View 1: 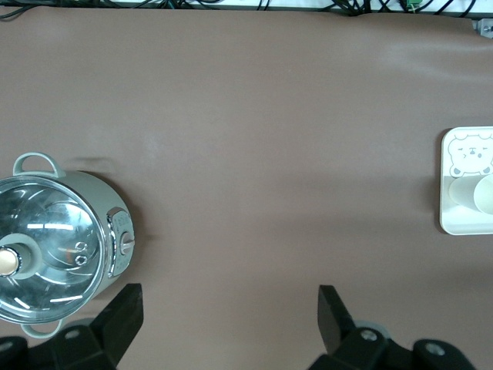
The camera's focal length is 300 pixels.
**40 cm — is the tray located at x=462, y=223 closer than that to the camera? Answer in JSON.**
{"value": false}

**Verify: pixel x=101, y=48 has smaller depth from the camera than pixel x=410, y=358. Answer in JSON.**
{"value": false}

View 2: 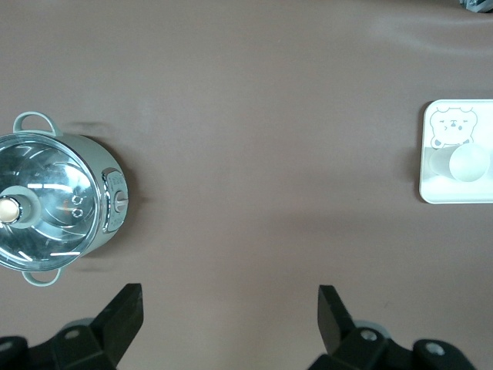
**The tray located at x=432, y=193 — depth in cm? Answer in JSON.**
{"value_cm": 64.3}

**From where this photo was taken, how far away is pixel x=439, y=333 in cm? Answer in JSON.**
{"value_cm": 69.1}

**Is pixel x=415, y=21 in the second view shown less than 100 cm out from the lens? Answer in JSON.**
{"value": true}

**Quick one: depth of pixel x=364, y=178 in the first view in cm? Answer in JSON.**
{"value_cm": 60.9}

